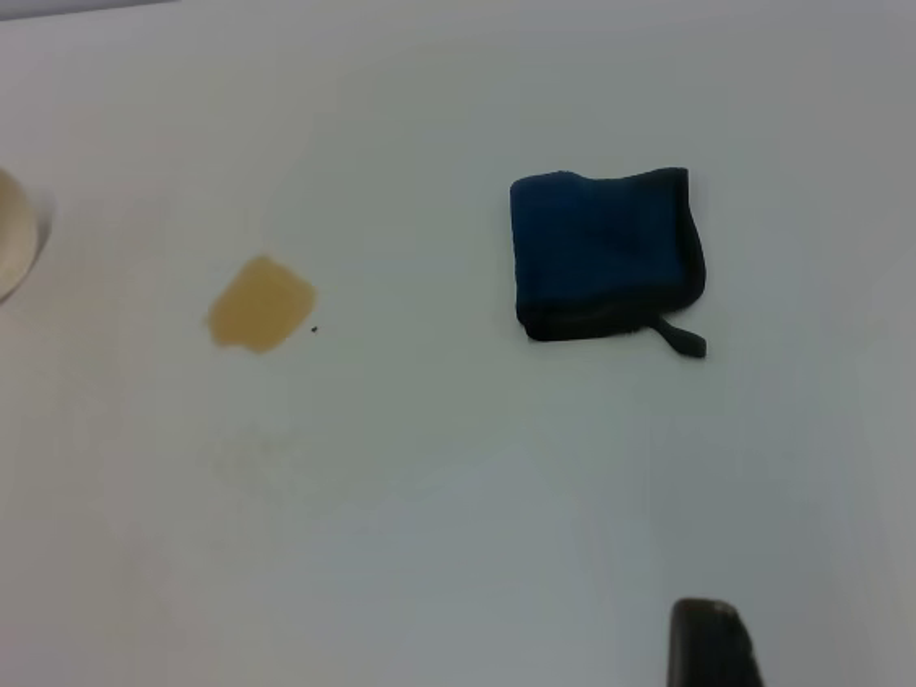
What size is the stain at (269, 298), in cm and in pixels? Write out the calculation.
Actual span ≈ 6.1 cm
Edges: (231, 345), (292, 271)
Span in the image = √((292 − 231)² + (345 − 271)²) = 96 px
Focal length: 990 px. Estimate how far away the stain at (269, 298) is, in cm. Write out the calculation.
Distance = focal length × actual span ÷ span in the image = 990 × 6.1 ÷ 96 = 62.9 cm
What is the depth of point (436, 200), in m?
0.63
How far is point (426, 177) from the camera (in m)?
0.65
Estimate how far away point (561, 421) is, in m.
0.54
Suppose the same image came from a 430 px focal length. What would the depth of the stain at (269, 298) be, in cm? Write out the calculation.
Distance = focal length × actual span ÷ span in the image = 430 × 6.1 ÷ 96 = 27.3 cm
